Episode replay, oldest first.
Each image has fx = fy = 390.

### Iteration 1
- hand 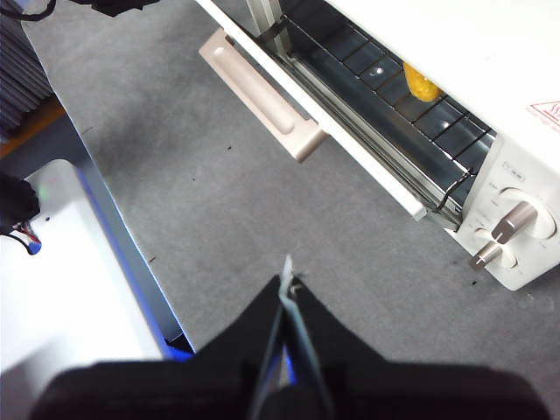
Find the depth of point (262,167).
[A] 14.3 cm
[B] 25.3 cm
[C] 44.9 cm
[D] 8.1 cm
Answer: C
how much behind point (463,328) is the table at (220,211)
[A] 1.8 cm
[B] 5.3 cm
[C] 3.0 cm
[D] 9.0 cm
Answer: D
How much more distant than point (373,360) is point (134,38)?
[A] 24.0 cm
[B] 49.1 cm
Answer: B

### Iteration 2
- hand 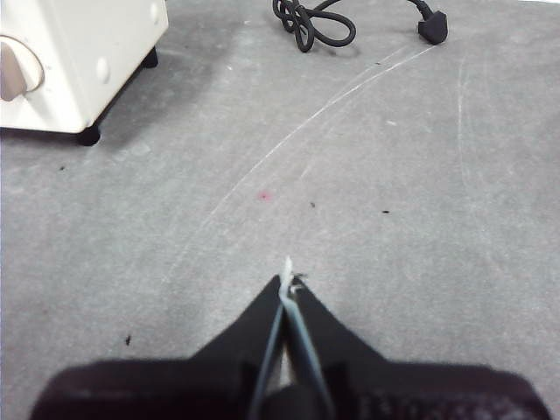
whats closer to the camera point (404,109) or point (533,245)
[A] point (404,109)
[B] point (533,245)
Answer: B
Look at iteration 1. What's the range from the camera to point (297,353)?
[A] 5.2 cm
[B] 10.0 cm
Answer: B
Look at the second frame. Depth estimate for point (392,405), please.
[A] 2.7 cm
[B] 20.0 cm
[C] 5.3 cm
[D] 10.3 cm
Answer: C
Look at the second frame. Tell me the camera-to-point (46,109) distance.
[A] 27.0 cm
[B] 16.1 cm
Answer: A
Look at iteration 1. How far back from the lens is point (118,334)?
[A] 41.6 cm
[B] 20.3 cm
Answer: A
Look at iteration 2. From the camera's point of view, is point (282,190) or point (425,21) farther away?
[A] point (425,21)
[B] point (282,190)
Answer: A
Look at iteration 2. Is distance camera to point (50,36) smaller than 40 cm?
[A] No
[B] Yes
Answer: B
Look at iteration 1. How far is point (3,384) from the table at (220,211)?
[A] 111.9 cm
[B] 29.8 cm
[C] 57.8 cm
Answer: B
